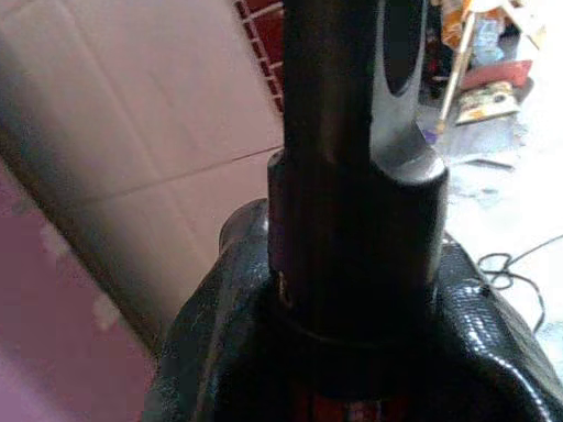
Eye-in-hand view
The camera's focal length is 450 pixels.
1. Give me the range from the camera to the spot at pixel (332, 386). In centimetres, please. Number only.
6.1
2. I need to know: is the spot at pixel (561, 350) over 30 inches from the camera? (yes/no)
Yes.
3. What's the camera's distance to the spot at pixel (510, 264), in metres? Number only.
1.207
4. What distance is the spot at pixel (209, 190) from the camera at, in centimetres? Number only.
58.6
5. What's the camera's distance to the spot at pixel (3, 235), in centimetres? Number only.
46.6
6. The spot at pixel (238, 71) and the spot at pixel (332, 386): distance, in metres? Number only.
0.459
